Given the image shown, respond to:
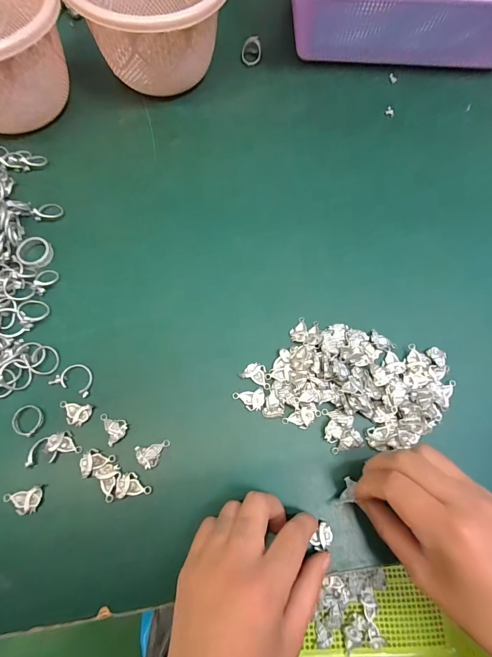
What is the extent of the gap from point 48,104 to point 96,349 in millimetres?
258

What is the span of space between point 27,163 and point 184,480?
322mm

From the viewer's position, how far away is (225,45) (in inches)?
15.47

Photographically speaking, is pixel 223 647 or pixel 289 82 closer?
pixel 223 647

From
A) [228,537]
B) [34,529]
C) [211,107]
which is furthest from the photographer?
[211,107]

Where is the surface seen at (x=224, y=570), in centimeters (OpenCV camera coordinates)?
(-1.1, 12.6, 17.2)

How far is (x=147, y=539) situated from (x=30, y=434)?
4.28 inches

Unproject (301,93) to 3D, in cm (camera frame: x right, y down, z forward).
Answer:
(6.4, -27.2, 38.3)

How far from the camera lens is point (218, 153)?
1.122 ft

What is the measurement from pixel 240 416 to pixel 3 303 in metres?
0.207

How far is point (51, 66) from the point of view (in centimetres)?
30.4

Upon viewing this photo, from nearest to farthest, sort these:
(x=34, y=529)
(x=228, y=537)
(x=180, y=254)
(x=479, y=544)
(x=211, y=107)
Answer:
(x=479, y=544), (x=228, y=537), (x=34, y=529), (x=180, y=254), (x=211, y=107)

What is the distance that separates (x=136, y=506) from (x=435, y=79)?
532 mm

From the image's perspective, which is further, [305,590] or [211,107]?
[211,107]

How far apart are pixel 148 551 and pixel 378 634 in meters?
0.230

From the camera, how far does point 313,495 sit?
22.9cm

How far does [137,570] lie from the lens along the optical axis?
0.207 m

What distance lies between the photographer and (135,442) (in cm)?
23.5

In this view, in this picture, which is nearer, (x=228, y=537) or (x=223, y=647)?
(x=223, y=647)

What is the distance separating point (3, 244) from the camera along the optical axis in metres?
0.279

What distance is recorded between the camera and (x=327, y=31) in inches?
13.93

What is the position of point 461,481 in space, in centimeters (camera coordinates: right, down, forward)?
(11.4, 8.1, 17.6)

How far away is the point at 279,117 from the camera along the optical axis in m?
0.370
